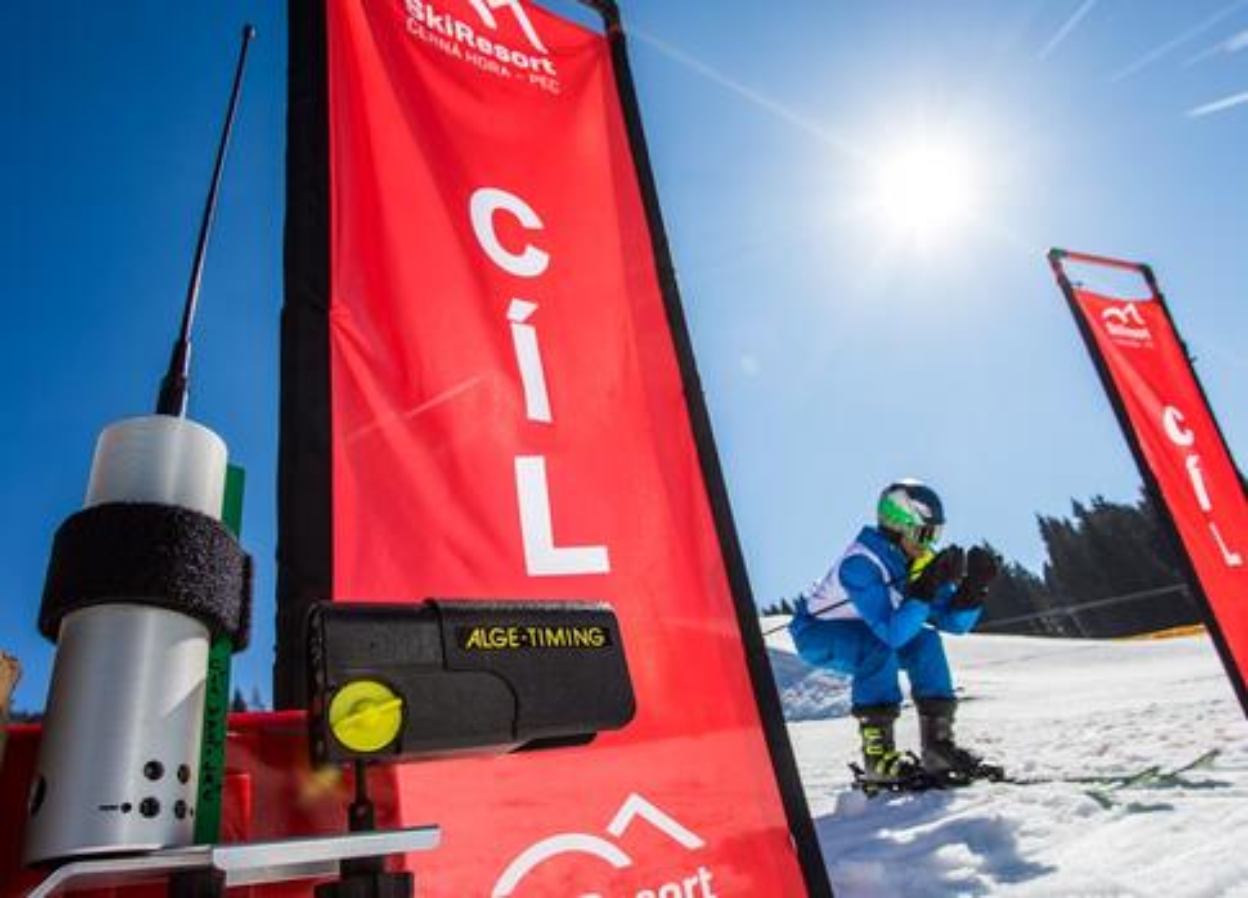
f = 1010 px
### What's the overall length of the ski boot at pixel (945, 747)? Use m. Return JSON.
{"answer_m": 0.37}

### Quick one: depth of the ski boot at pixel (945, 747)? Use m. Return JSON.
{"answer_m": 3.90}

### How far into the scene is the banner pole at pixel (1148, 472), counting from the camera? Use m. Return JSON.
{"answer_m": 4.06}

